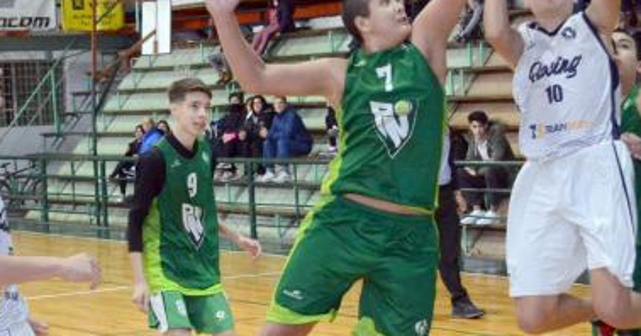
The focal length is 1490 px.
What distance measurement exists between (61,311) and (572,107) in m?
7.92

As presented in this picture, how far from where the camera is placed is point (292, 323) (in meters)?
5.32

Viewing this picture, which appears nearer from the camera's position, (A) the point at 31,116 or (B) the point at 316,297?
(B) the point at 316,297

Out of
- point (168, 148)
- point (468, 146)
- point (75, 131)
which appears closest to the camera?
point (168, 148)

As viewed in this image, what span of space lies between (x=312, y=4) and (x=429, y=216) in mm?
18319

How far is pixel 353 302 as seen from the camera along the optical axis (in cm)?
1240

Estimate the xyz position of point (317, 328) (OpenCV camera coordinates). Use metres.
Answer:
(-0.02, 1.18, 10.98)

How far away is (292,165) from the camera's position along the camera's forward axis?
18311 millimetres

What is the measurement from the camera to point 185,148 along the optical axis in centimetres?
675

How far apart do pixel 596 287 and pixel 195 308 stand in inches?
86.9

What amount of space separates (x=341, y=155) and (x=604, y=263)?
978mm

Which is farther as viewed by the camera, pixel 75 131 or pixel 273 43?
pixel 75 131

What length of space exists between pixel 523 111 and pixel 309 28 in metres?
17.2

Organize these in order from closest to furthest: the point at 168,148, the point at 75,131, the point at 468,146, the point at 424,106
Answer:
the point at 424,106
the point at 168,148
the point at 468,146
the point at 75,131

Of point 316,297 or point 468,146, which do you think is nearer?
point 316,297

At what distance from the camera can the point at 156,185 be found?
6667mm

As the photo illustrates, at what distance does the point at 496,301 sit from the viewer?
12128 millimetres

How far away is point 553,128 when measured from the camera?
207 inches

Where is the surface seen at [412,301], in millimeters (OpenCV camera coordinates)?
(312, 450, 5050)

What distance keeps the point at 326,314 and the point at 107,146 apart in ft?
61.0

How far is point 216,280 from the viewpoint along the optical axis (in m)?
6.83

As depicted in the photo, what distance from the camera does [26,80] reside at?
2671 centimetres

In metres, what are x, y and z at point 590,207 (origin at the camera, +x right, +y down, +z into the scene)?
(0.92, 0.14, 5.15)
